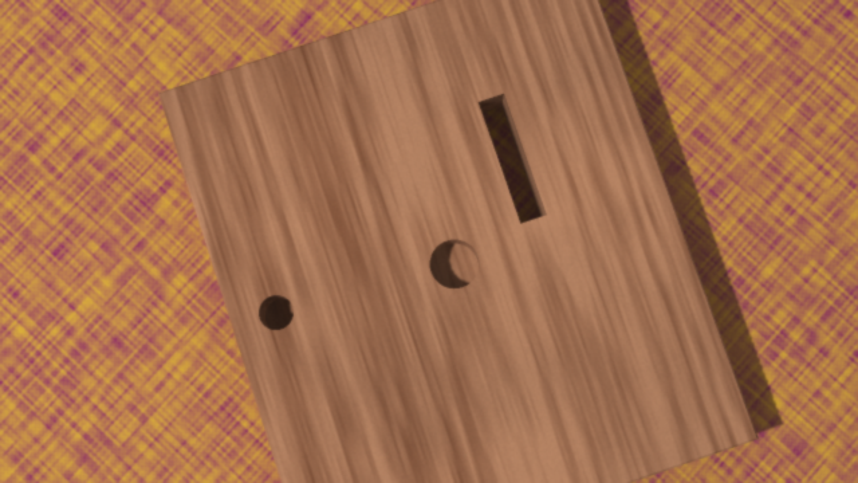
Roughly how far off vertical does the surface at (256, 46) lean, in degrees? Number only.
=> 90
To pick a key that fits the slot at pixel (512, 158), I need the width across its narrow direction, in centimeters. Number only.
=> 0.7
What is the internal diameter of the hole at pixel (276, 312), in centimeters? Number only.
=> 0.9
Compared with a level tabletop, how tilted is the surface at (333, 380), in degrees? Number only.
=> 0
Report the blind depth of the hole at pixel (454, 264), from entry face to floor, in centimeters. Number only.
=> 0.9
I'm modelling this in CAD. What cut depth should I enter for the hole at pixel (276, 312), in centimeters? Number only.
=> 1.2
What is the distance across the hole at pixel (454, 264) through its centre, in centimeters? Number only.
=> 1.3
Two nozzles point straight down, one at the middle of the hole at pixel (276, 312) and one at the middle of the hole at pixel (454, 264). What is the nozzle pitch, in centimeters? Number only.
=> 4.7
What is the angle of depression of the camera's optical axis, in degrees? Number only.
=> 83
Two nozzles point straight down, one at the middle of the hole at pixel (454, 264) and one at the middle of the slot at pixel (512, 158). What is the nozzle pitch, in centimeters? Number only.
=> 3.1
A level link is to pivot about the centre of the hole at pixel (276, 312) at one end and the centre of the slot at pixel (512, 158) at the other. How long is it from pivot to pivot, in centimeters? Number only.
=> 7.3
